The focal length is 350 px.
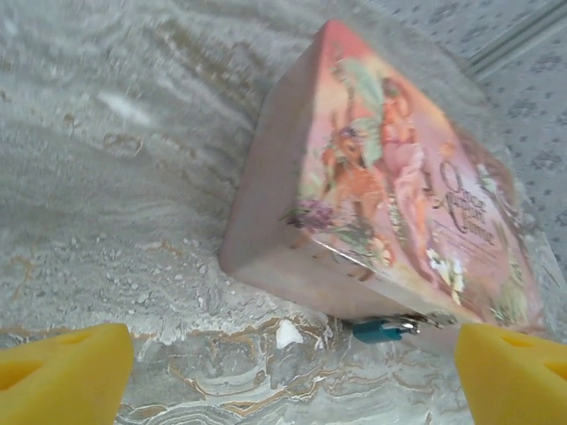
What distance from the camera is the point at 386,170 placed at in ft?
0.696

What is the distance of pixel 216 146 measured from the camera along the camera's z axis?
25.1cm

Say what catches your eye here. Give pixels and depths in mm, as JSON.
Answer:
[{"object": "box", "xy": [390, 196], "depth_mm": 205}]

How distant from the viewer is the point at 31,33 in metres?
0.201

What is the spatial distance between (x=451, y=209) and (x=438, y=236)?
0.036 metres

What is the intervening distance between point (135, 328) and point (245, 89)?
0.661 feet

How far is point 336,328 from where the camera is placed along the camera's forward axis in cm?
25.8

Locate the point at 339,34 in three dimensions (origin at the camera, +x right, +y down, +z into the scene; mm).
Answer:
(36, -122, 237)

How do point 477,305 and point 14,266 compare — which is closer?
point 14,266

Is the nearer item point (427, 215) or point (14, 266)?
point (14, 266)

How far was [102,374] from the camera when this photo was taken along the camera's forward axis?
81 mm

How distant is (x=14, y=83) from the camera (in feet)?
0.611

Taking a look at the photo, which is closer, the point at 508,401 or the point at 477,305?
the point at 508,401

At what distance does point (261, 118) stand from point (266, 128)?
31 millimetres

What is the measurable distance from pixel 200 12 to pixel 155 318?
0.814 ft

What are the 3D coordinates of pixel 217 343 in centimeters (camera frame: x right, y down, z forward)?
(-4.1, 7.6, 20.2)

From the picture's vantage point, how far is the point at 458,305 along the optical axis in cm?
20.8

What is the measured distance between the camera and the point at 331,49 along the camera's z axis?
22.4 cm
